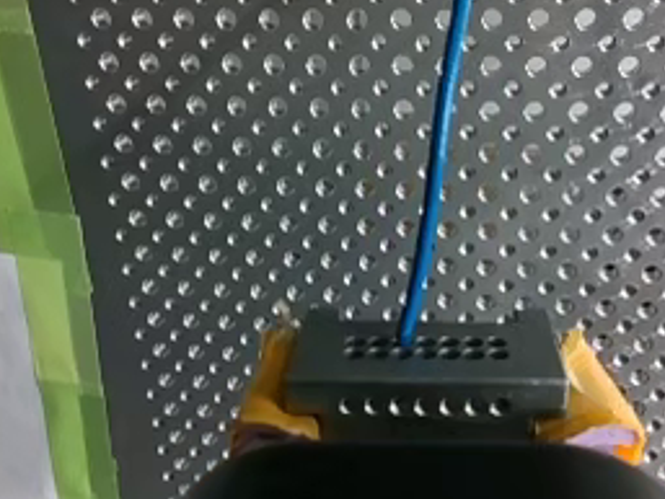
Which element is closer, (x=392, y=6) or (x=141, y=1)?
(x=392, y=6)

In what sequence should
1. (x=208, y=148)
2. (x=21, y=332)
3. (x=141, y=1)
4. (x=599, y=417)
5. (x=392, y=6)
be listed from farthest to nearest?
(x=21, y=332)
(x=208, y=148)
(x=141, y=1)
(x=392, y=6)
(x=599, y=417)

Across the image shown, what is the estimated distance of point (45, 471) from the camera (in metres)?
0.51

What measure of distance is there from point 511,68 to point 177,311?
0.721 ft

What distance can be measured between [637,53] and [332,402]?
270 millimetres

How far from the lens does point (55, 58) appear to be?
0.39m

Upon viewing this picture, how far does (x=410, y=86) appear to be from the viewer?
0.35m

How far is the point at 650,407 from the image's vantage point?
0.40 metres

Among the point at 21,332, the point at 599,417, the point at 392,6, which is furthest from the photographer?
the point at 21,332

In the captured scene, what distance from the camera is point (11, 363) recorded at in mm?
477

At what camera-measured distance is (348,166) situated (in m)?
0.38

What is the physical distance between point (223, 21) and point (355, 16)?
0.201 feet

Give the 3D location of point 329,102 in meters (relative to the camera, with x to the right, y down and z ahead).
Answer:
(-0.001, -0.069, 0.365)

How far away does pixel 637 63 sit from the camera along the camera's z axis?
328 millimetres

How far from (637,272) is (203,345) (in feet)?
0.77

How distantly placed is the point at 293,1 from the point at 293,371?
0.27 metres

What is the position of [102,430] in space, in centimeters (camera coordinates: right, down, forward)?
(-13.6, 10.8, 48.3)

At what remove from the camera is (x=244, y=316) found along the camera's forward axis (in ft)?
1.40

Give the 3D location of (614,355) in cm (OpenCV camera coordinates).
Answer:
(14.5, 5.5, 38.9)

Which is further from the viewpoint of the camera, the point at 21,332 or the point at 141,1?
the point at 21,332

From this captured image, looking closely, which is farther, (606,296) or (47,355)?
(47,355)

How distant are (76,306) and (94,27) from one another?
0.15 meters

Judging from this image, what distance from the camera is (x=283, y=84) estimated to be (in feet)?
1.20
